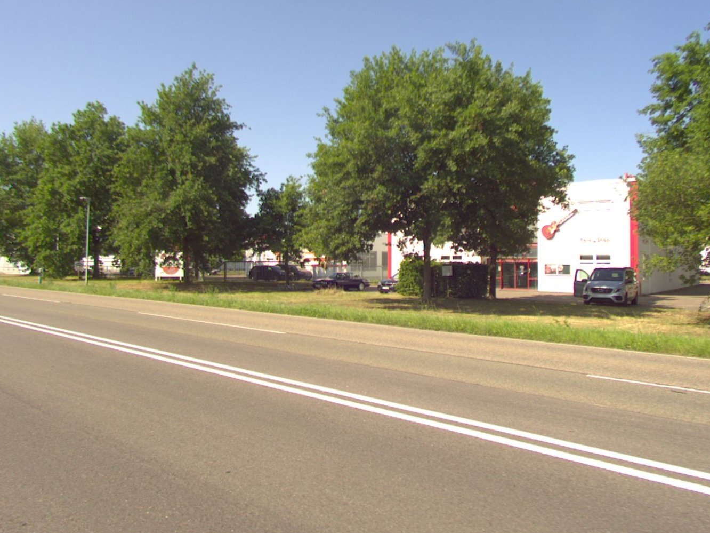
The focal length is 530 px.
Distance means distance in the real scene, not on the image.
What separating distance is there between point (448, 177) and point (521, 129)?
9.02 ft

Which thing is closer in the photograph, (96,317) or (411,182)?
(96,317)

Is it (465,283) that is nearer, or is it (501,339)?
(501,339)

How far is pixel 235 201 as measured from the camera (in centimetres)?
3859

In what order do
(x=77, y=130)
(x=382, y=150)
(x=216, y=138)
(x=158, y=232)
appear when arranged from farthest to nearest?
(x=77, y=130) > (x=216, y=138) > (x=158, y=232) > (x=382, y=150)

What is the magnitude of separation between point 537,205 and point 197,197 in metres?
20.2

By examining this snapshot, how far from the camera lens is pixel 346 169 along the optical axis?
1933 cm

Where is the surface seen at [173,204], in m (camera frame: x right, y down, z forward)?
(-10.80, -3.63, 31.47)

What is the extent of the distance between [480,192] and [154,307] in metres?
12.9

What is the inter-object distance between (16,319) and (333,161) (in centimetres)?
1094

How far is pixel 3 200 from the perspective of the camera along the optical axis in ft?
166

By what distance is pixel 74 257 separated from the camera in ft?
137

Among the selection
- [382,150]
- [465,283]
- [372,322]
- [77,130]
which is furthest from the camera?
[77,130]

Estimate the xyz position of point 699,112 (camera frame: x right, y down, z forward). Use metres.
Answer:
(13.59, -5.90, 20.87)

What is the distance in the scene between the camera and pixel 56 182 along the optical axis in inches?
1794

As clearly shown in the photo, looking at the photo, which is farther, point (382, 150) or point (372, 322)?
point (382, 150)

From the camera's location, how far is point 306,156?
2108 cm

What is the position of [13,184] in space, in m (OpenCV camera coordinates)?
(-33.09, -7.73, 50.90)

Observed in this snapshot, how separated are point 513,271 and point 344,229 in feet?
92.3

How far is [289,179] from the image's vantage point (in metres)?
38.2

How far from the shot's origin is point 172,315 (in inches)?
606

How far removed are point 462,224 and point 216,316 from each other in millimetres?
11715

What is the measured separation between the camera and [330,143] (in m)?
20.9
